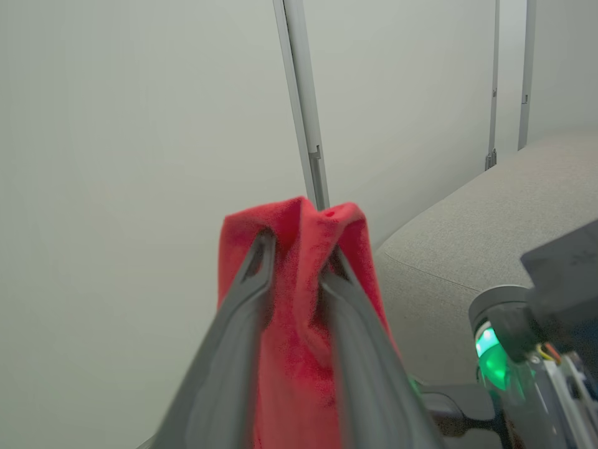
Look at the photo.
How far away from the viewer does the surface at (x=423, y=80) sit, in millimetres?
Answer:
approx. 950 mm
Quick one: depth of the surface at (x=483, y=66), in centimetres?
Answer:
approx. 119.0 cm
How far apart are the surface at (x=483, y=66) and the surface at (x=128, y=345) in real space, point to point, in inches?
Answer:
approx. 59.2 in
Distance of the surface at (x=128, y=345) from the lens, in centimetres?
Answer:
approx. 53.3 cm
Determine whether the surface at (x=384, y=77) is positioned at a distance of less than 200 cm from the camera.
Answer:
yes
